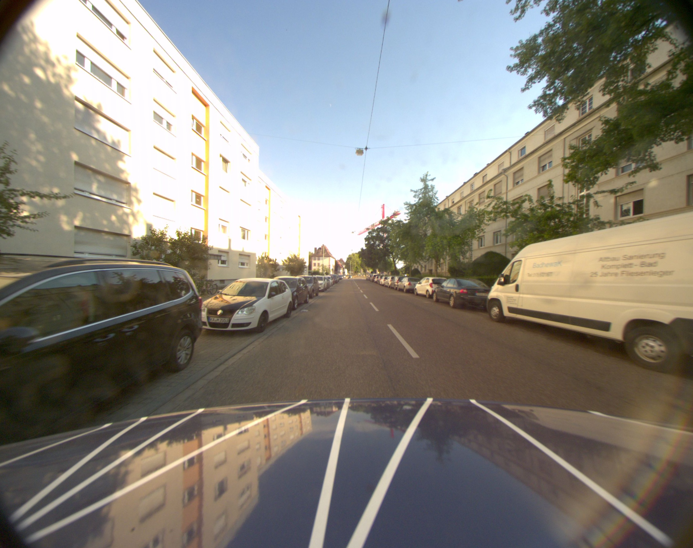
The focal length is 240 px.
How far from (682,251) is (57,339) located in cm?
788

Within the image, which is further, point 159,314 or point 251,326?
point 251,326

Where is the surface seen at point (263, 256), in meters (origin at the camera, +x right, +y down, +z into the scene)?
(-11.72, -2.82, 33.72)

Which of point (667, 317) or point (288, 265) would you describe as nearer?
point (667, 317)

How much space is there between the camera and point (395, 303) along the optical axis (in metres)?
13.6

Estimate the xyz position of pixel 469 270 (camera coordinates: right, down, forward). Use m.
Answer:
(12.11, -0.65, 24.30)

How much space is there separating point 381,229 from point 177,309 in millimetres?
47419

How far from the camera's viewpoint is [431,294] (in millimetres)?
16276

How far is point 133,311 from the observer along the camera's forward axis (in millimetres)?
3341

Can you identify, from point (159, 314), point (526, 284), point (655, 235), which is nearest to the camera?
point (159, 314)

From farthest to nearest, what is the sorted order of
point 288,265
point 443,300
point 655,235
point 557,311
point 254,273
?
1. point 288,265
2. point 254,273
3. point 443,300
4. point 557,311
5. point 655,235

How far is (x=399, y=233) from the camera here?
28.2 metres

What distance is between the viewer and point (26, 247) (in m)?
8.95

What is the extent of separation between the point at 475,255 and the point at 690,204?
72.3 feet

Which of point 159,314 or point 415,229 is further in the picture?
point 415,229

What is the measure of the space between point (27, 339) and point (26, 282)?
2.02 ft

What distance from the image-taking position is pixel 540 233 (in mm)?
13292

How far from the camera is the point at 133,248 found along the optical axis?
12054 mm

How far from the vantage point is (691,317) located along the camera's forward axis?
3.40 meters

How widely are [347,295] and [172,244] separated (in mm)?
12115

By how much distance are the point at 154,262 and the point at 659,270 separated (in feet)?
58.5

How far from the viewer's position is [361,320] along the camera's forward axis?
890 centimetres

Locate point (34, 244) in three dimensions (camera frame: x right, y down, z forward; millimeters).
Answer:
(-11826, -1228, 9184)
